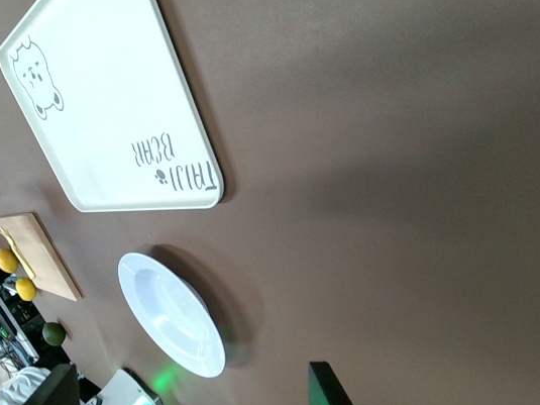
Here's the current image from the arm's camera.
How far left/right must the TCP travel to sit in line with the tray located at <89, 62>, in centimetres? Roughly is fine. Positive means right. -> -13
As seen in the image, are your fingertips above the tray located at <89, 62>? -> no
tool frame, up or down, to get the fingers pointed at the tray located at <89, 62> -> up
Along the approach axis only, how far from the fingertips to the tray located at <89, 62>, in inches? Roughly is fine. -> 12
